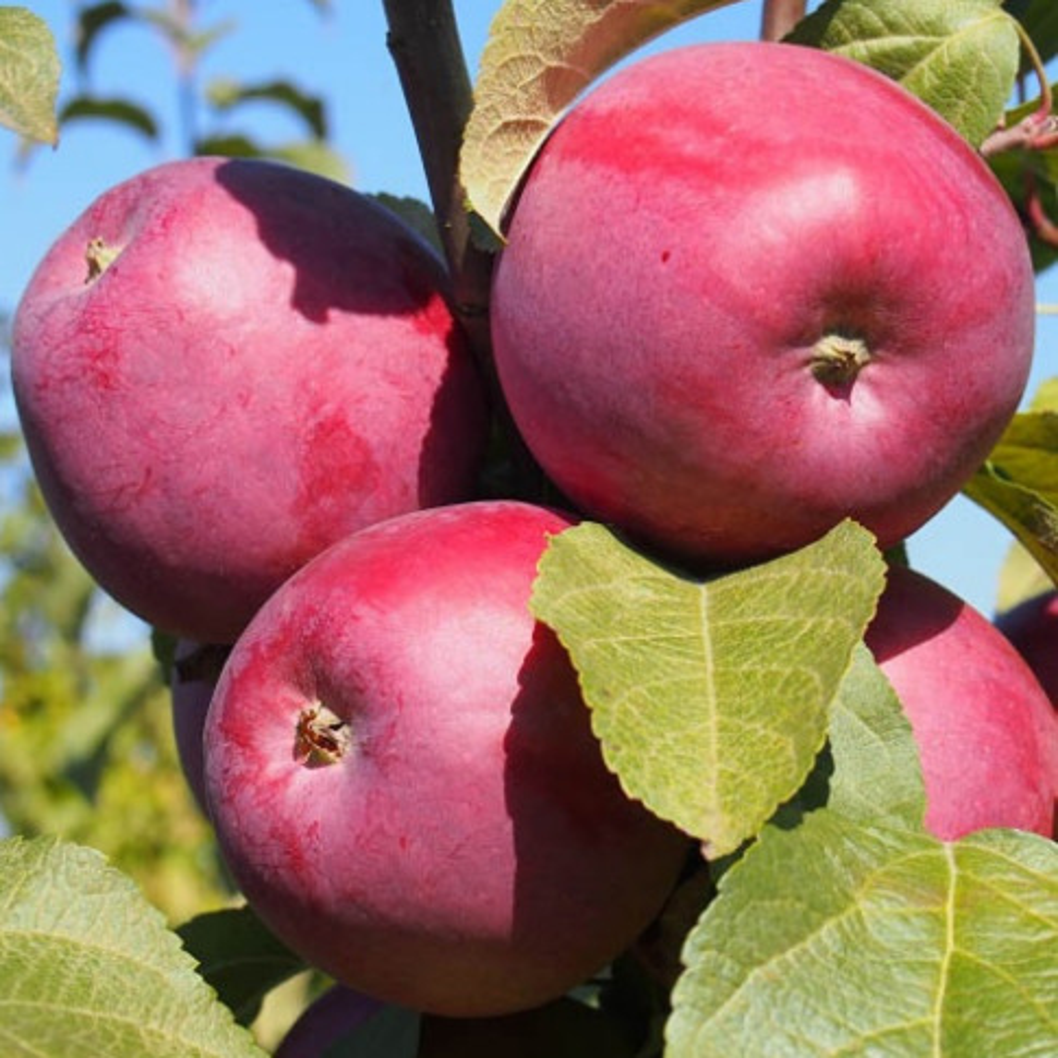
How wide should I open the fingers to get around the ripe red apple at (762,304)?
Options: 0.079 m | 0.040 m
0.079 m
How wide is the green leaf at (707,670), so I know how far to open the claw?
Options: 0.043 m | 0.089 m
0.043 m
